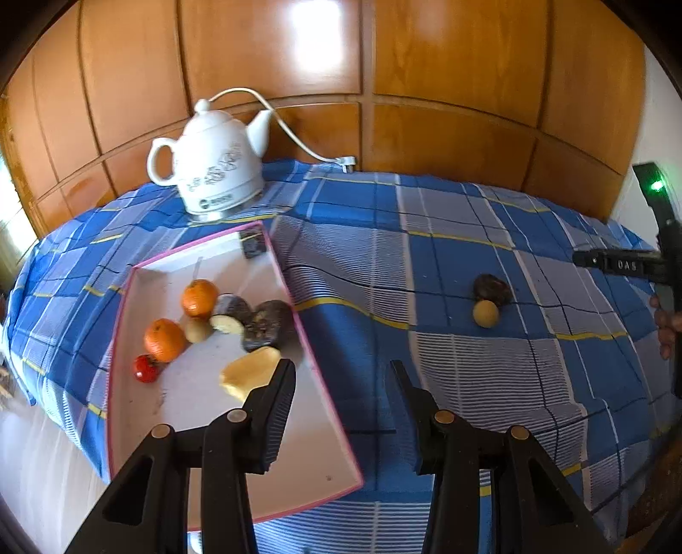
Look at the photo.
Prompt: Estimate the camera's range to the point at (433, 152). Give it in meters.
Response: Roughly 0.452 meters

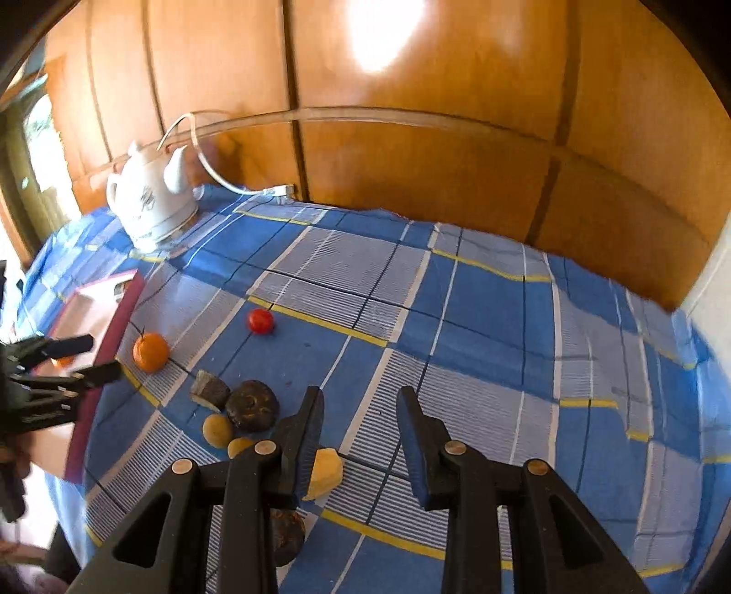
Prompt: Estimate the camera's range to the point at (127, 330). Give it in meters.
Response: Roughly 0.247 meters

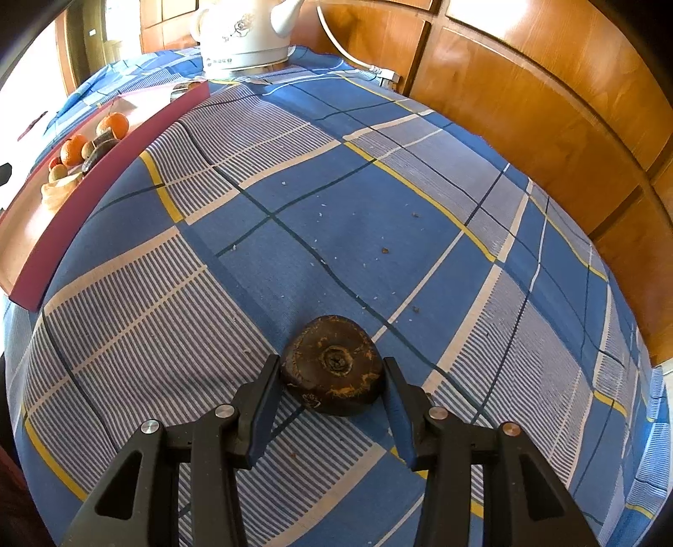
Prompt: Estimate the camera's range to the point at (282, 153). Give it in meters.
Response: Roughly 0.186 meters

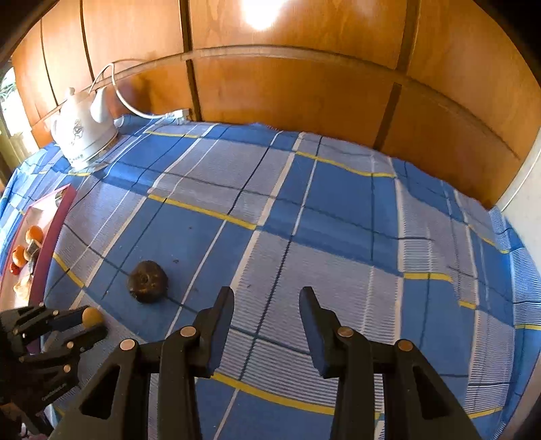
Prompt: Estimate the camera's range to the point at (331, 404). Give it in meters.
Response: Roughly 0.125 meters

